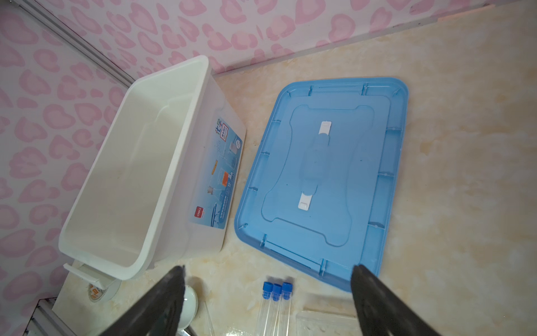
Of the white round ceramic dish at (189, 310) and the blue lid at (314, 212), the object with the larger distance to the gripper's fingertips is the white round ceramic dish.
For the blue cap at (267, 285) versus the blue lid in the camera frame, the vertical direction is down.
